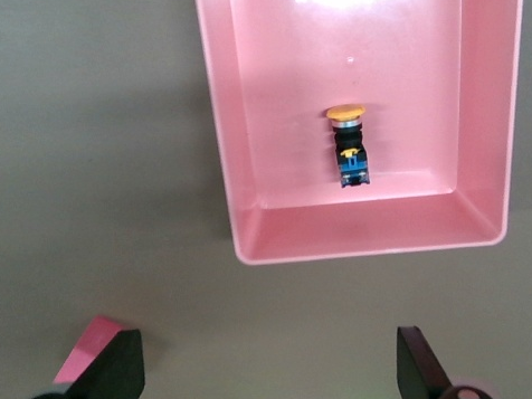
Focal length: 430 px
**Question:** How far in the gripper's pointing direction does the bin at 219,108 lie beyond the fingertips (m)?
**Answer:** 0.198 m

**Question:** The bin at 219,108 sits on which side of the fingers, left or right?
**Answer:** Left

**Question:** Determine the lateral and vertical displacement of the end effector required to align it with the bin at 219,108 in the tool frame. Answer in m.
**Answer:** 0.051 m to the left; 0.093 m up

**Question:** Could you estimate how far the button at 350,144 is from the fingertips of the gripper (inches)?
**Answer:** 11.1 in

